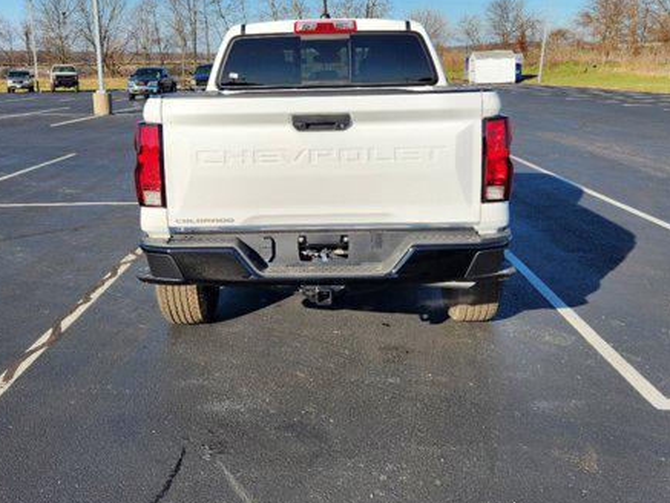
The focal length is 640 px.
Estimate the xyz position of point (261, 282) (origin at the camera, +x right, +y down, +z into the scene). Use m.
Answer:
(-0.40, 0.17, 3.46)

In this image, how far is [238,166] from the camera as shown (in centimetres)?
334

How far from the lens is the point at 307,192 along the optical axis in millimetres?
3409

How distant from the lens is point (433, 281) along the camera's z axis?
3.54 m

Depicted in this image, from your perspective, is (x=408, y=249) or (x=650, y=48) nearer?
(x=408, y=249)

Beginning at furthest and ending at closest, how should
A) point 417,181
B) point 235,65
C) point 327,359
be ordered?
point 235,65 → point 327,359 → point 417,181

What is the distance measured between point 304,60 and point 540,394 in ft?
9.58

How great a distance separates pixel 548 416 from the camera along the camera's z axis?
340 cm

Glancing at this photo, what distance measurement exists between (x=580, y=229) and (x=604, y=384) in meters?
3.69

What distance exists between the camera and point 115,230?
23.1 feet

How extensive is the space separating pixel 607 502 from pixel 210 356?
233 centimetres

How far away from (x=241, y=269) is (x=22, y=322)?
6.99 ft

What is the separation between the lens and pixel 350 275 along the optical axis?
135 inches

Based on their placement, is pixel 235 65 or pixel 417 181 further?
pixel 235 65

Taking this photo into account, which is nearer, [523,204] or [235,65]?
[235,65]

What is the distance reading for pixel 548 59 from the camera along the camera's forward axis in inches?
2818

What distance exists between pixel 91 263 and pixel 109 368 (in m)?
2.31

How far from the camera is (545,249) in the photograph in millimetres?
6328

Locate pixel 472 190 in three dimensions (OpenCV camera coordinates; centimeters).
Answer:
(73, -32, 343)

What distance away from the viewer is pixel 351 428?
10.7 ft

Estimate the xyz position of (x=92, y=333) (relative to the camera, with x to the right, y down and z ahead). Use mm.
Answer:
(-1665, 562, 4392)

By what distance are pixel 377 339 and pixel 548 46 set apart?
83.3 m

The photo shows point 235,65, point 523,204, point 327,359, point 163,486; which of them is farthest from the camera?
point 523,204
